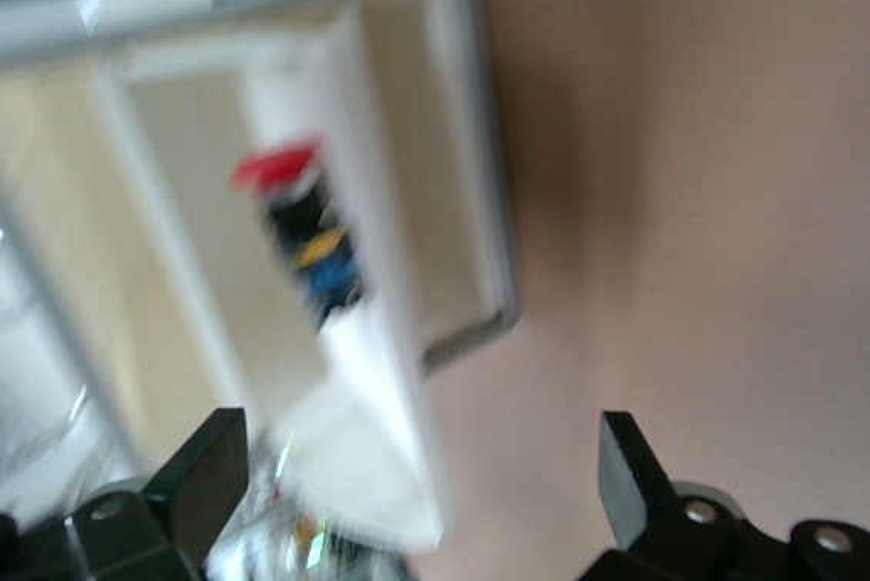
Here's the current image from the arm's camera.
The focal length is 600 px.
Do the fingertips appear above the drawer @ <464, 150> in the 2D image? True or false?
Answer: false
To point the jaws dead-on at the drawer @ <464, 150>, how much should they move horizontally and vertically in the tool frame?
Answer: right by 0.5 inches, up by 3.4 inches
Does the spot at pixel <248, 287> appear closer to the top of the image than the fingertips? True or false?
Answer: true
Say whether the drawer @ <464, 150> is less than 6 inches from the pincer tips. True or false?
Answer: false
